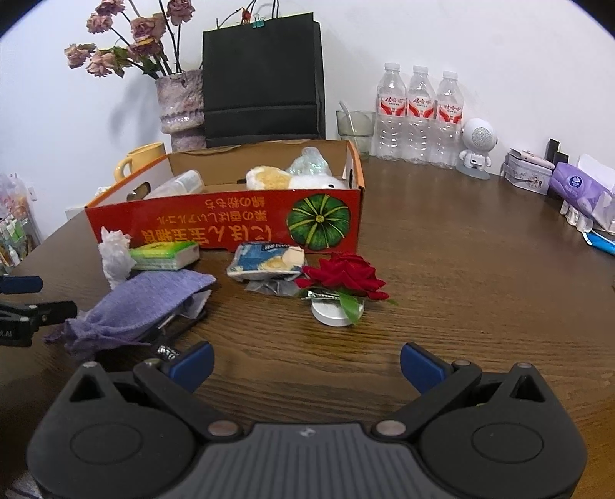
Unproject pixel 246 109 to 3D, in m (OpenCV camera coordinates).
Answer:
(-0.127, -0.350, 0.517)

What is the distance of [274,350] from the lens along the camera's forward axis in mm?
198

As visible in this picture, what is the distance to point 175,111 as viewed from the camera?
529mm

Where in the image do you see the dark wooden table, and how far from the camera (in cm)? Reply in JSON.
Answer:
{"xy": [461, 269], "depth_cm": 26.6}

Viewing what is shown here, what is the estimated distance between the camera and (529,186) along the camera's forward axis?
19.05 inches

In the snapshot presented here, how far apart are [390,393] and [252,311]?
0.124 m

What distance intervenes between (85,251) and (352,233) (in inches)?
14.88

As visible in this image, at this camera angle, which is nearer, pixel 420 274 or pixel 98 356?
pixel 98 356

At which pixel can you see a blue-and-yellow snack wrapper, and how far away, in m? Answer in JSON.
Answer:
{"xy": [265, 261], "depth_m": 0.250}

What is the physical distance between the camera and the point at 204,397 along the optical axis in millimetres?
167

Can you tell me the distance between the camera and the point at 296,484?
41mm

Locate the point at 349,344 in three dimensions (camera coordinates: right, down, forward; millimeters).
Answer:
(30, 48, 200)

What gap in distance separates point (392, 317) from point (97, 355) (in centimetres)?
24.8

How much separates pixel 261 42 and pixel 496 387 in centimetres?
63.4

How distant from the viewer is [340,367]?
0.608 ft

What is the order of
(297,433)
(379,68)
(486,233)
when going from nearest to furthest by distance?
(297,433), (486,233), (379,68)

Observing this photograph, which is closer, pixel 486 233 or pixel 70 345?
pixel 70 345

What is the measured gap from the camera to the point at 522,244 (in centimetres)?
30.4

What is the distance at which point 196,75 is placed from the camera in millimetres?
505
